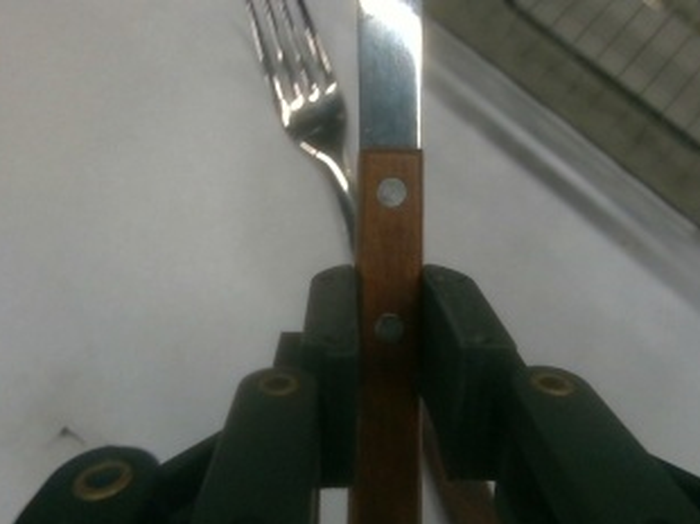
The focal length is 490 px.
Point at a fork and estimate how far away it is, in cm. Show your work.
Location: (296, 68)
Endpoints: (286, 129), (343, 108)
Span in pixels = sqrt((343 - 286)^2 + (129 - 108)^2) = 61 px
Physical span: about 2.2 cm
Distance = focal length * physical span / span in pixels = 490 * 2.2 / 61 = 17.7 cm
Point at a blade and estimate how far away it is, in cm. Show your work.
Location: (382, 41)
Endpoints: (360, 74), (418, 74)
Span in pixels = 418 - 360 = 58 px
Physical span: about 1.1 cm
Distance = focal length * physical span / span in pixels = 490 * 1.1 / 58 = 9.3 cm
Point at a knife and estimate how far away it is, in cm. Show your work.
Location: (387, 484)
Endpoints: (357, 271), (421, 271)
Span in pixels = 421 - 357 = 64 px
Physical span: about 1.1 cm
Distance = focal length * physical span / span in pixels = 490 * 1.1 / 64 = 8.4 cm
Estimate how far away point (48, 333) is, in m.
0.17
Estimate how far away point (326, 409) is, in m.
0.07
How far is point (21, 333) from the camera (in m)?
0.17
